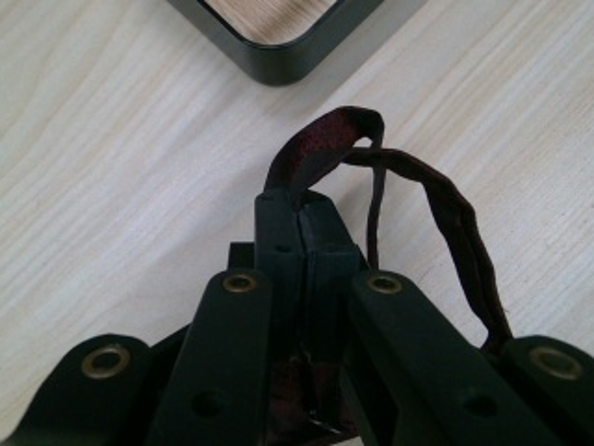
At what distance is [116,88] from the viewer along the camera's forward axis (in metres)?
0.177

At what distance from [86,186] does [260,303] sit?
135mm

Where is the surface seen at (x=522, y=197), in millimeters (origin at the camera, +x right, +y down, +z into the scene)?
(87, -10, 164)

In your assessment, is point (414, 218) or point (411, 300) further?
point (414, 218)

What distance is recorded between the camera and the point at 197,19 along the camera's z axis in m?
0.168

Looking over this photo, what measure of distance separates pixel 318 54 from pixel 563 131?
0.102 meters

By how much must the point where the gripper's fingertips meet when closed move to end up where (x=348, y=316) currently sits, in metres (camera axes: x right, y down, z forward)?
(0.010, 0.017, -0.028)

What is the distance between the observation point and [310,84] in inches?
6.85

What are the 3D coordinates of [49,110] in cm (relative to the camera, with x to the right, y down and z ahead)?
(-11.4, -5.2, 17.6)

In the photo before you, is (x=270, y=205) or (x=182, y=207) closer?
(x=270, y=205)

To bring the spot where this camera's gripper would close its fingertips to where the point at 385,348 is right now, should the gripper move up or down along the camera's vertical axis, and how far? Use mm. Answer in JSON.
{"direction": "down", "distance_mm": 17}

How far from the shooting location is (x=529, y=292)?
159 mm

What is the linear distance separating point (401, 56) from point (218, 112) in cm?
8.2

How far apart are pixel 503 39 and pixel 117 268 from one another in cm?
18.8

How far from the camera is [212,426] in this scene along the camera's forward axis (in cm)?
4.7

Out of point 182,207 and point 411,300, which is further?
point 182,207

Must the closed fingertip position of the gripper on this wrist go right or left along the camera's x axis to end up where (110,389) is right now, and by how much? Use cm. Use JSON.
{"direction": "left", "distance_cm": 2.6}

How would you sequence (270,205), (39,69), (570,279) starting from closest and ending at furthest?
1. (270,205)
2. (570,279)
3. (39,69)

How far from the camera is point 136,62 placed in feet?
0.585

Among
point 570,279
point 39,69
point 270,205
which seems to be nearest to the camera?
point 270,205

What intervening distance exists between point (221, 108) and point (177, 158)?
2.9 cm

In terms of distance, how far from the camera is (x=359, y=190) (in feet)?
0.547

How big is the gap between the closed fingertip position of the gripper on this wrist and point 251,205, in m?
0.059

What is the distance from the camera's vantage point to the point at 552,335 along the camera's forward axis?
0.156m

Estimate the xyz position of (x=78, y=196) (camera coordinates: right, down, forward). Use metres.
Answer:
(-0.096, -0.012, 0.169)

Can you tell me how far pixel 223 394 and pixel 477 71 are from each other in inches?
6.70

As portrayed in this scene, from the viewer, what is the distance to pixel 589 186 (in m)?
0.164
